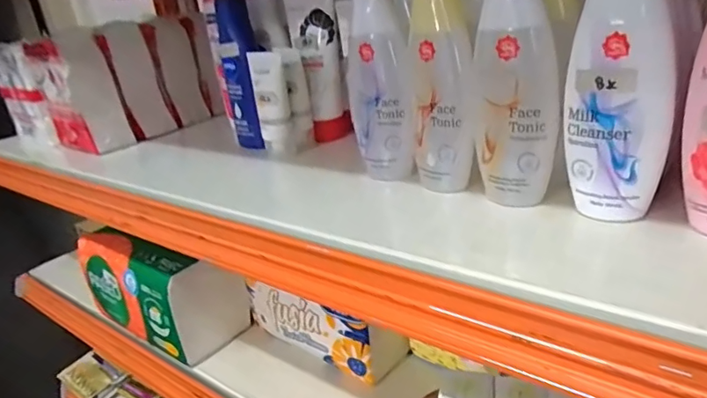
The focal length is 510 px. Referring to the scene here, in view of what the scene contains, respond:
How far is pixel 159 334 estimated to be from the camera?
1.728 feet

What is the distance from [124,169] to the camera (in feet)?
1.87

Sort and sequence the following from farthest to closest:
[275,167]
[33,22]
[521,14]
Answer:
1. [33,22]
2. [275,167]
3. [521,14]

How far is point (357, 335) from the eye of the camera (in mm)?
446

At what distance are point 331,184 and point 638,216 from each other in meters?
0.25

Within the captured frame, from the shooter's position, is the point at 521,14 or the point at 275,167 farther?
the point at 275,167

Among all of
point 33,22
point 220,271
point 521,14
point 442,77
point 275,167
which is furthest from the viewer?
point 33,22

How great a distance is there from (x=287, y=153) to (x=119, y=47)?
0.27 meters

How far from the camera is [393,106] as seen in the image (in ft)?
1.20

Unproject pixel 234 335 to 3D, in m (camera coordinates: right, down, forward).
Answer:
(-0.133, 0.151, 0.567)

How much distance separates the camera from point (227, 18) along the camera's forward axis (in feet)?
1.58

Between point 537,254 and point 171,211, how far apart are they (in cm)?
27.4

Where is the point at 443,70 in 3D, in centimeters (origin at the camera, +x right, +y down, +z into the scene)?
(5.7, -8.1, 32.3)

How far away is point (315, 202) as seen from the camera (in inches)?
18.17

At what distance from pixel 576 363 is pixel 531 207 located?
119 mm

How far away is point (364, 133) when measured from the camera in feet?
1.26

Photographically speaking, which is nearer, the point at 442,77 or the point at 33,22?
the point at 442,77

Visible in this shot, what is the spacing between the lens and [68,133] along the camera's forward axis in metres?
0.62

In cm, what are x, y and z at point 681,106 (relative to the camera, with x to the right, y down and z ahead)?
(16.5, -4.7, 25.6)

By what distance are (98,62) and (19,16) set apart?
1031 millimetres

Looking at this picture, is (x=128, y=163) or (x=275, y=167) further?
(x=128, y=163)

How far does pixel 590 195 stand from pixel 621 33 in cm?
8.7

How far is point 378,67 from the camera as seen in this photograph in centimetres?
36.0
